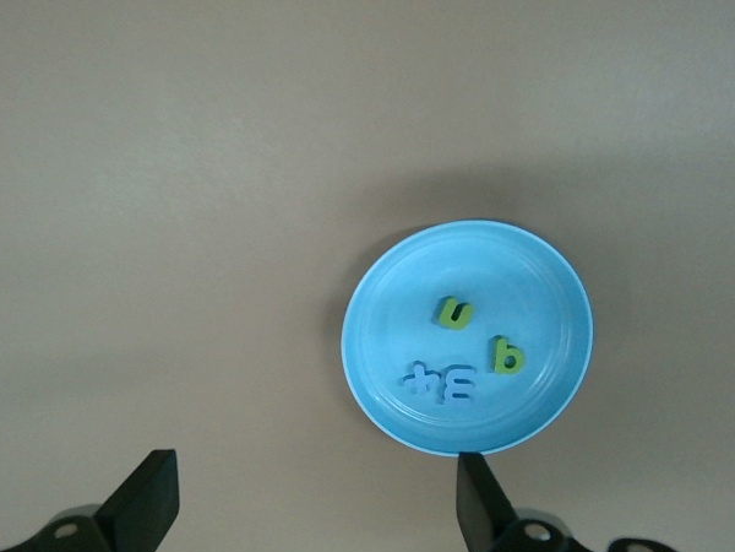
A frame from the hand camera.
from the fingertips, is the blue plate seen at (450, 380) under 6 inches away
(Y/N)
N.
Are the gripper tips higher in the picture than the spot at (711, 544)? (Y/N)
Y.
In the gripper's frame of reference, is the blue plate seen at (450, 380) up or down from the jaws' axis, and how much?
1.1 inches down.
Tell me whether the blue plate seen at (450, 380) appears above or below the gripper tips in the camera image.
Above.
